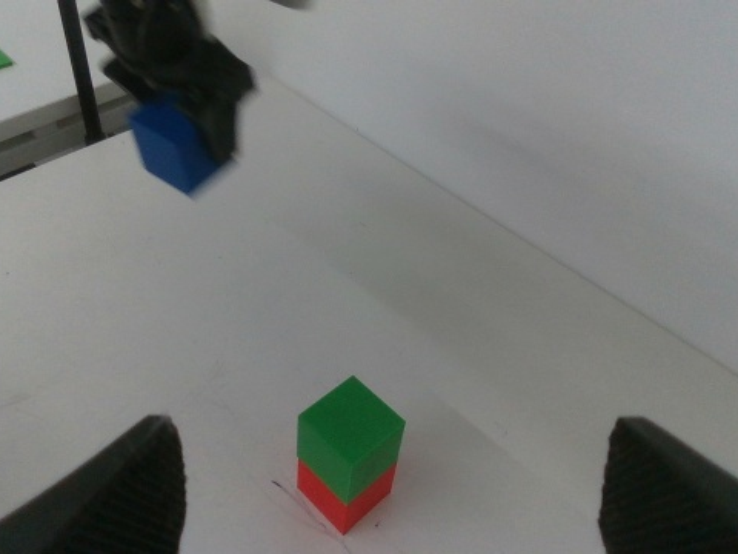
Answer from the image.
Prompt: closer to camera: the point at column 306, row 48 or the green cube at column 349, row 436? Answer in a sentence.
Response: Of the point at column 306, row 48 and the green cube at column 349, row 436, the lower depth value goes to the green cube at column 349, row 436.

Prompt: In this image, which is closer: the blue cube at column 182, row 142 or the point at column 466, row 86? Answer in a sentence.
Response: Of the two, the blue cube at column 182, row 142 and the point at column 466, row 86, the one nearest the camera is the blue cube at column 182, row 142.

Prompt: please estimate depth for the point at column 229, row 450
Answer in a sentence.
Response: The point at column 229, row 450 has a depth from the camera of 0.523 m.

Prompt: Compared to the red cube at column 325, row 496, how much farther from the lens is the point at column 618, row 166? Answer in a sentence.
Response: With the red cube at column 325, row 496 set to zero depth, the point at column 618, row 166 sits at 0.165 m.

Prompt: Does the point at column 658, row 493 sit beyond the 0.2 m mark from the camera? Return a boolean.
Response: False

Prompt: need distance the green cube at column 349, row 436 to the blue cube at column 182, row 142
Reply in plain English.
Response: Straight-line distance, the green cube at column 349, row 436 to the blue cube at column 182, row 142: 0.209 m.

